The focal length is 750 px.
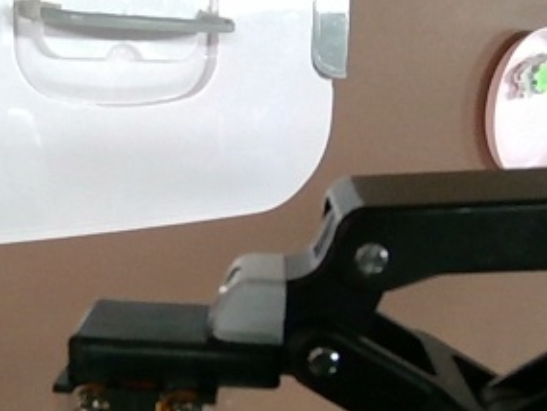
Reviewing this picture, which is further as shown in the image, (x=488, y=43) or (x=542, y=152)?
(x=542, y=152)

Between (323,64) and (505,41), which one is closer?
(323,64)

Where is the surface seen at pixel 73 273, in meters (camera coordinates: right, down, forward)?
(-0.156, 0.053, 0.567)

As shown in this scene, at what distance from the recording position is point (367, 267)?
0.376 ft

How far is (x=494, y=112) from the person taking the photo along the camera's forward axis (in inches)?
34.38

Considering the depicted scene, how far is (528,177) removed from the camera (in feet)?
0.41

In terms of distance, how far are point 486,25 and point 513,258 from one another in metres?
0.79

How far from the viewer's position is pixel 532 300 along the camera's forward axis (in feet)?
3.35

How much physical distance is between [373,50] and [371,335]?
641mm

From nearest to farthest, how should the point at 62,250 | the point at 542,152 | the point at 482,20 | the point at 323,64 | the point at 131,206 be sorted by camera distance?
the point at 131,206 < the point at 323,64 < the point at 62,250 < the point at 482,20 < the point at 542,152

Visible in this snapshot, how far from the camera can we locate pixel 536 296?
1026 millimetres

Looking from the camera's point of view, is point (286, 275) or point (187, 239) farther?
point (187, 239)

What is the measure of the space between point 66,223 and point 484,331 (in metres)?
0.70

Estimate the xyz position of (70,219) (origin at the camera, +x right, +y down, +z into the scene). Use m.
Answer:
(-0.110, 0.008, 0.392)

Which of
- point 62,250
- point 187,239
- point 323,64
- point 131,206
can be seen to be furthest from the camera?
point 187,239

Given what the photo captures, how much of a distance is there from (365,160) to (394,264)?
0.65 m

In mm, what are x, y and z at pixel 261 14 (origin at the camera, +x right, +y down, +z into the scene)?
(-8, -115, 452)

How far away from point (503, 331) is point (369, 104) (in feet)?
1.34

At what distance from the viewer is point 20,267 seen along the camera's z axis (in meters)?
0.54

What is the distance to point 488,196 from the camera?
0.11m

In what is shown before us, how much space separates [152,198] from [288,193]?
0.10 meters

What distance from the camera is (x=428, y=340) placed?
0.462 ft

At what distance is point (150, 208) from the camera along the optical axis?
425 millimetres
